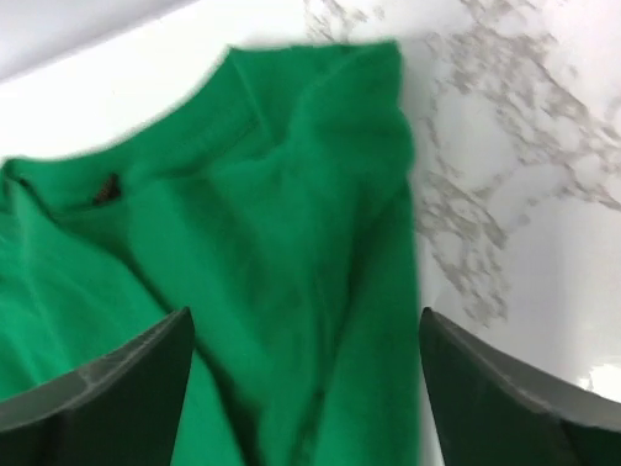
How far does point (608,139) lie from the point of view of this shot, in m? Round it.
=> 0.14 m
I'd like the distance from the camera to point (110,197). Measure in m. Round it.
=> 0.20 m
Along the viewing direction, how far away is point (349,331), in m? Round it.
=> 0.15 m
